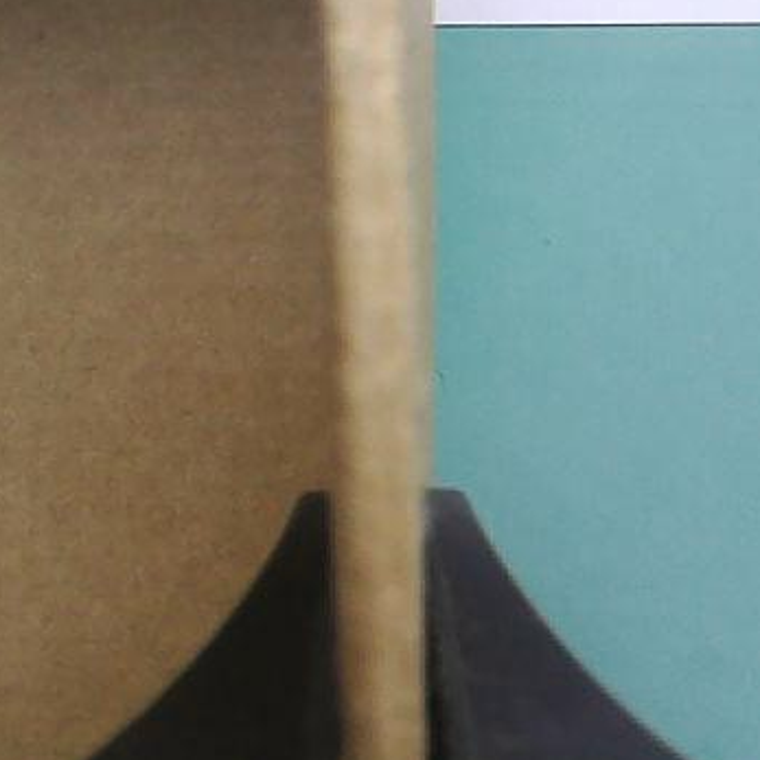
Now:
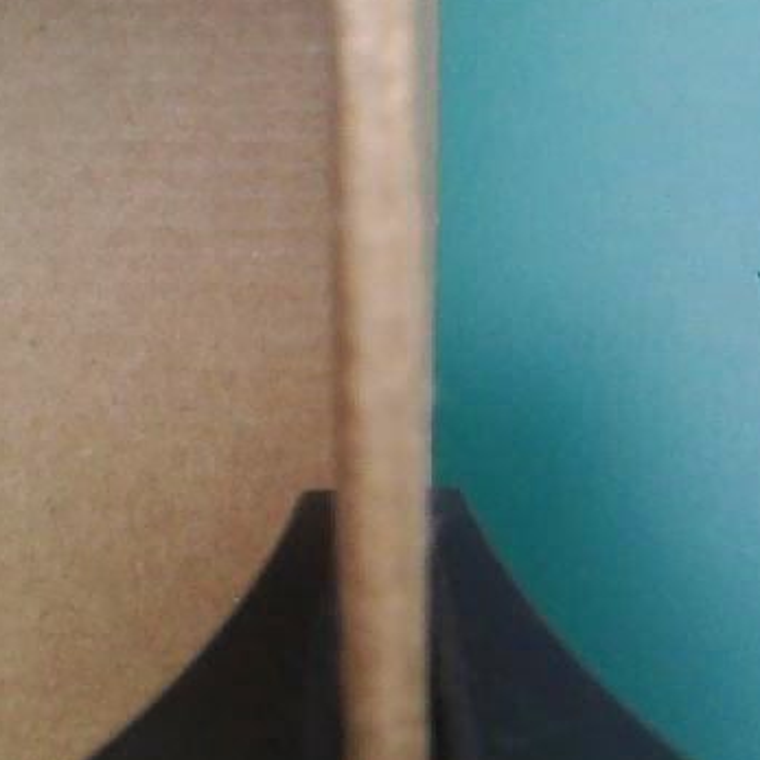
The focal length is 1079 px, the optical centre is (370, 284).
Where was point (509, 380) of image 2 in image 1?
hidden
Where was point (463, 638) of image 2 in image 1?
on the gripper
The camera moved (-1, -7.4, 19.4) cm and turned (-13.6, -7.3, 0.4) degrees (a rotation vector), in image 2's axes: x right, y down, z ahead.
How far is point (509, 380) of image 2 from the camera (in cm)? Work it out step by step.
Same point in image 1: hidden, so can't triangulate
Depth ~ 31.8 cm
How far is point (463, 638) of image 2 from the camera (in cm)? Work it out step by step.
Same point in image 1: it moves with the camera, so can't triangulate
Depth ~ 8.7 cm
